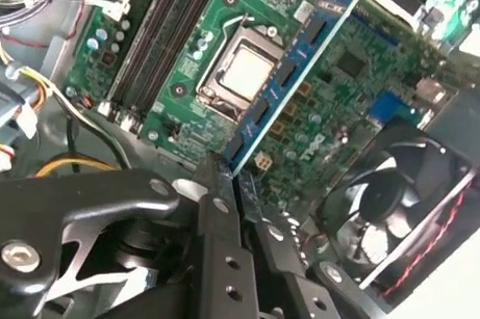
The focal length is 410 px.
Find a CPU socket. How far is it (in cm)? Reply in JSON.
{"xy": [235, 77], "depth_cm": 31.4}
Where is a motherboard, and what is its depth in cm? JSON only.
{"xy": [334, 67], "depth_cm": 31.6}
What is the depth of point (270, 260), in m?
0.112
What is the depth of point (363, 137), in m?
0.343
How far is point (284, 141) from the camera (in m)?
0.346
